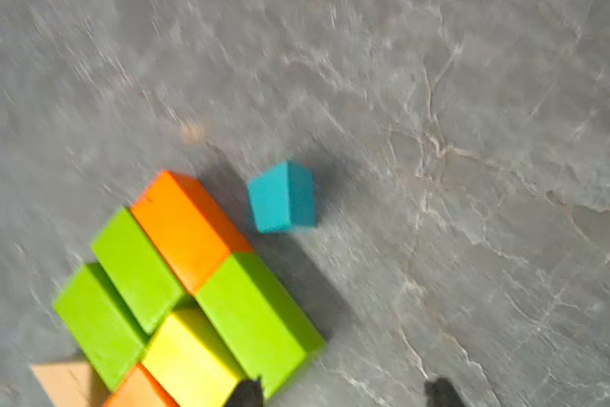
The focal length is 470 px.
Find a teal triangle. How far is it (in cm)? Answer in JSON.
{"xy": [280, 197], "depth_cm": 24.0}
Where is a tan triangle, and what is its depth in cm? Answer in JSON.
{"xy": [70, 400], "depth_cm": 24.8}
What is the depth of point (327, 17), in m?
0.286
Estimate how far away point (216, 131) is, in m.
0.291
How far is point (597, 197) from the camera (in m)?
0.225
